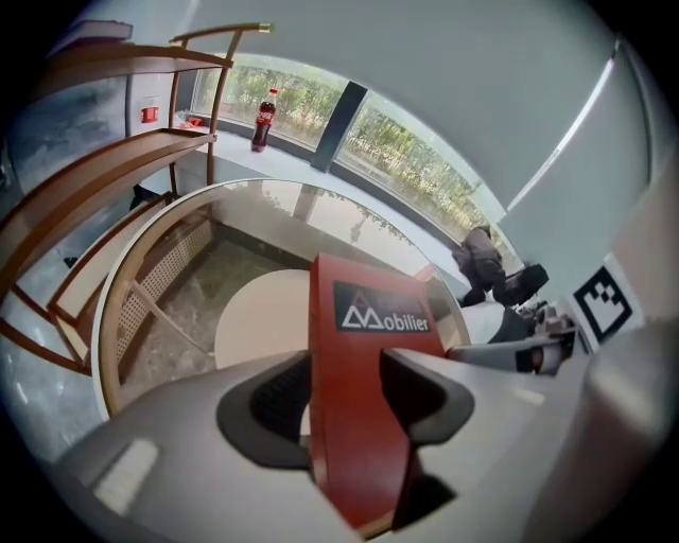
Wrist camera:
Query: the surface at x=450, y=196 further from lens than the surface at x=297, y=179
Result: yes
Query: Check if the surface at x=444, y=150 is closer to camera than the surface at x=482, y=239.
Result: yes
Query: Is the surface at x=439, y=244 in excess of 40 cm from the lens?
Result: yes
Query: How far from the camera would you say the surface at x=444, y=219 is?
Result: ~82.3 cm
